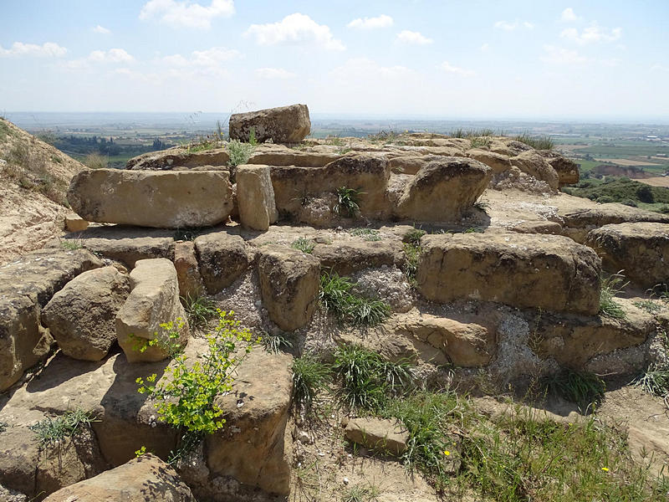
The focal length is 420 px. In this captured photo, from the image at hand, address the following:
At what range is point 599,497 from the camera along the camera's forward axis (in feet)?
10.3

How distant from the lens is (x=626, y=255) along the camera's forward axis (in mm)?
5371

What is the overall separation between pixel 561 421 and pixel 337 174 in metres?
3.91

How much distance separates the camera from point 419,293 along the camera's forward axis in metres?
4.89

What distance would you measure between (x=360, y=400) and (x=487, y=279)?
1.95 meters

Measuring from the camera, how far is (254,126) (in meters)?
7.54

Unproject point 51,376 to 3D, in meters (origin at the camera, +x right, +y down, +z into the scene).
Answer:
(-2.37, 1.04, 3.51)

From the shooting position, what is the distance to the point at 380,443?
363 centimetres

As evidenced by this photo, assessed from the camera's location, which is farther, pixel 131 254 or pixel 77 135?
pixel 77 135

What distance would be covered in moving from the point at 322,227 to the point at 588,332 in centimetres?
337

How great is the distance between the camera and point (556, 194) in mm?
7758

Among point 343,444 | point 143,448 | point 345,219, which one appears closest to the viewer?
point 143,448

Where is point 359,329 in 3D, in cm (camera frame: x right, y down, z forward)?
(26, 83, 449)

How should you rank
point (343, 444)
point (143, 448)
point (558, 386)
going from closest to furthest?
point (143, 448) < point (343, 444) < point (558, 386)

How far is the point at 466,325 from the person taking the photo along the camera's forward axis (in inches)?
177

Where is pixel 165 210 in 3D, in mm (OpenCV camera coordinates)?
(-2030, -489, 5066)

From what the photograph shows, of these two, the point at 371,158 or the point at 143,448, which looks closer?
the point at 143,448

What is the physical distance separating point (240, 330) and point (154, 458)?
1493 mm

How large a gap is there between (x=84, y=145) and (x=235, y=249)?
72.5 ft

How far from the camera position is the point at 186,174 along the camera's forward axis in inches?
197

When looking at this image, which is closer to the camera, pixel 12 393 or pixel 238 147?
pixel 12 393

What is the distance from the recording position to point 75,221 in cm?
532

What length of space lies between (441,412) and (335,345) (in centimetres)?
119
